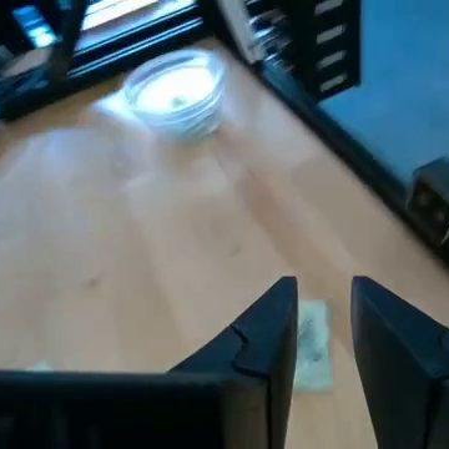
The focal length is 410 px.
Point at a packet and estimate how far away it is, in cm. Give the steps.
Location: (309, 347)
Edge pixels: (313, 299), (313, 391)
Apparent size = 391 - 299 = 92 px
Real size ~ 6.4 cm
Depth = focal length * real size / apparent size = 410 * 6.4 / 92 = 28.5 cm
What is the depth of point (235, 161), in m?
0.405
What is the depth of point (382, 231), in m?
0.328
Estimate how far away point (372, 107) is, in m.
1.517
